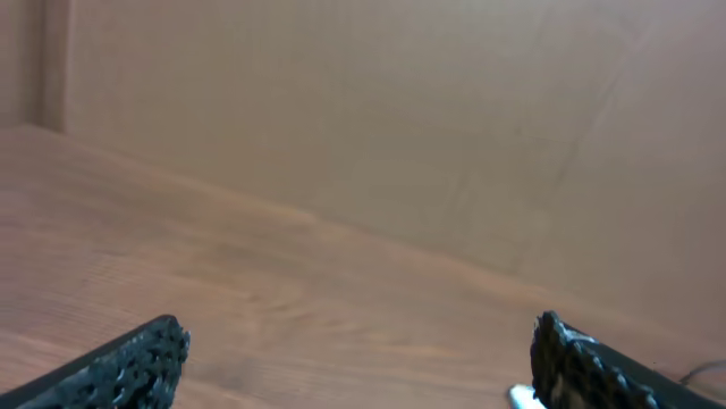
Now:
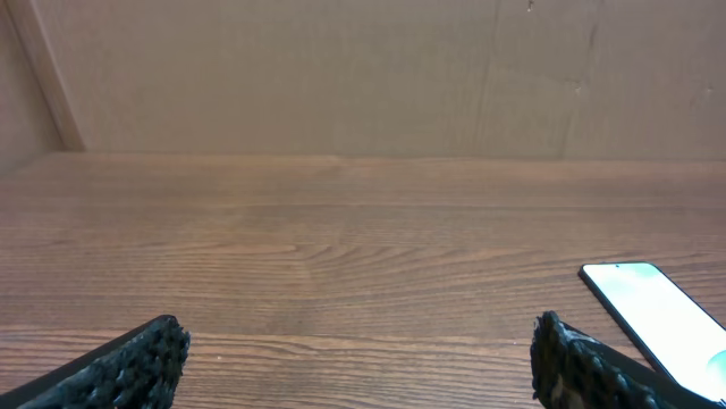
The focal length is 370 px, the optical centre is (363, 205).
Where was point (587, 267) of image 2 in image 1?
[515, 389]
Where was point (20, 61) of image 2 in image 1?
[34, 33]
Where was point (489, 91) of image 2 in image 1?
[464, 198]
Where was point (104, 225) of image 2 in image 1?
[61, 218]
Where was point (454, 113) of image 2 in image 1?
[429, 207]
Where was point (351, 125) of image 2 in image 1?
[334, 190]
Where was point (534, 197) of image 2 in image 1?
[482, 306]
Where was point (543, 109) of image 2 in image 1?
[507, 228]
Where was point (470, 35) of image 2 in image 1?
[460, 147]
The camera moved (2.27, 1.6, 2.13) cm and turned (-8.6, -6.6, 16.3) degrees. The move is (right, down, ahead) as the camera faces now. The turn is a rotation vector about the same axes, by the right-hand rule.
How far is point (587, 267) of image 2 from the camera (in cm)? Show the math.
Same point in image 1: (515, 389)
Lens distortion: small
Without the rotation = (515, 389) rotated by (8.6, 6.6, -16.3) degrees = (597, 279)
Disparity in y = 279 - 267 = 12 px
Pixels from centre = 279 - 205 = 74 px
Depth = (focal length * move down - pixels from centre * move ahead) / disparity = (370 * 1.6 - 74 * 2.13) / 12 = (592 - 157.62) / 12 = 434.38 / 12 = 36.2 cm
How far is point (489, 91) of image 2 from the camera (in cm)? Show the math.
Same point in image 1: (464, 198)
Lens distortion: small
Without the rotation = (464, 198) rotated by (8.6, 6.6, -16.3) degrees = (499, 105)
Disparity in y = 105 - 91 = 14 px
Pixels from centre = 105 - 205 = -100 px
Depth = (focal length * move down - pixels from centre * move ahead) / disparity = (370 * 1.6 - (-100) * 2.13) / 14 = (592 - (-213)) / 14 = 805 / 14 = 57.5 cm
